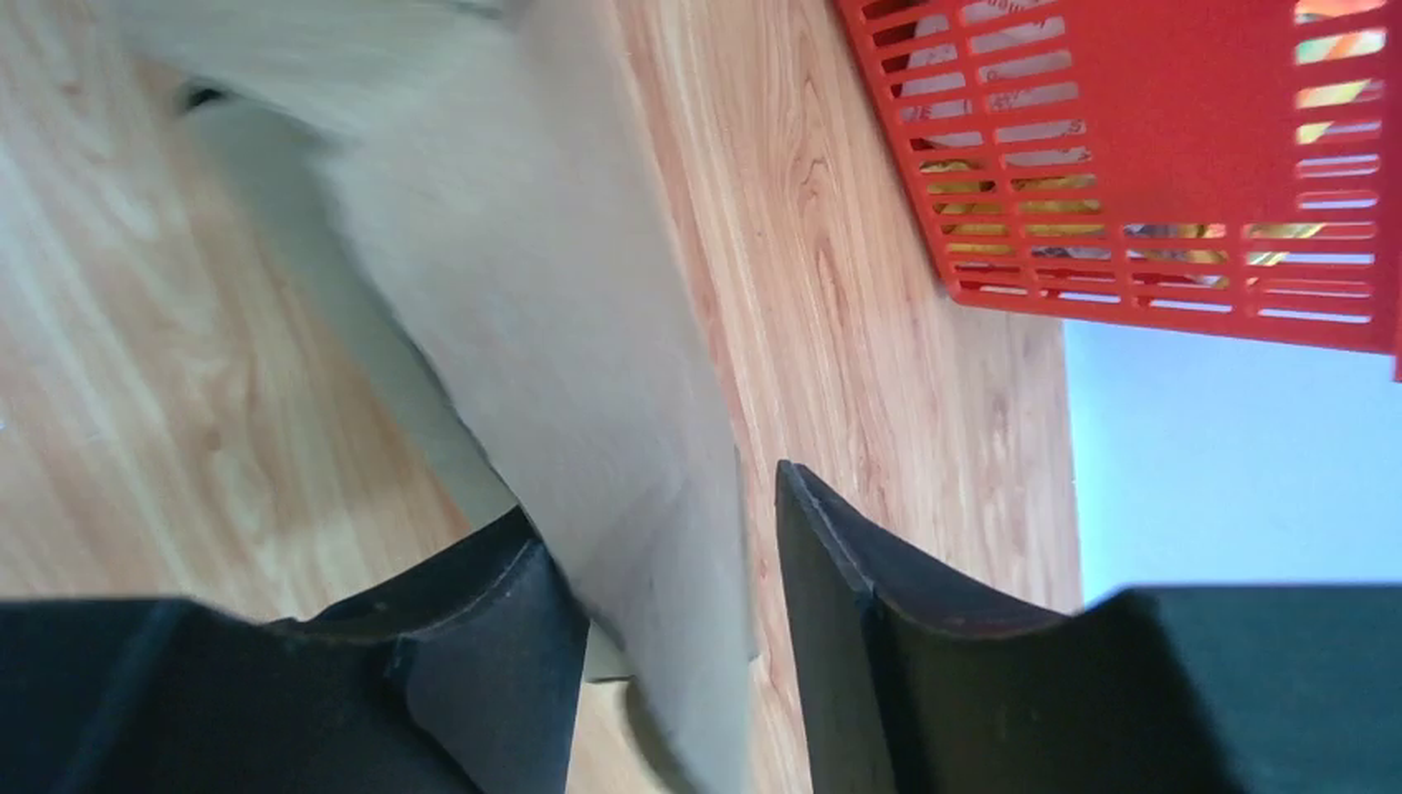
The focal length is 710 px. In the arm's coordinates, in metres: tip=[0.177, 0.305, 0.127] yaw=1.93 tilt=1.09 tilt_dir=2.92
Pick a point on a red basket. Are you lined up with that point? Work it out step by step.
Red basket: at (1146, 149)
Spot straight below the gripper: (428, 440)
Offset right in the image ≈ 0.271 m
Offset up in the image ≈ 0.118 m
Image right, in the arm's axes = (cos(yaw), sin(yaw)) = (cos(1.93), sin(1.93)) = (-0.352, 0.936)
Image up, in the arm's axes = (-sin(yaw), cos(yaw)) = (-0.936, -0.352)
Move = offset right × image right + offset up × image up = 0.271 × (-0.352, 0.936) + 0.118 × (-0.936, -0.352) = (-0.206, 0.212) m
Target = tip + move = (0.177, 0.305) + (-0.206, 0.212) = (-0.029, 0.517) m
Length of the move = √((-0.206)² + 0.212²) = 0.296 m
Lined up (within 0.02 m)? 0.296 ≥ 0.02, so no
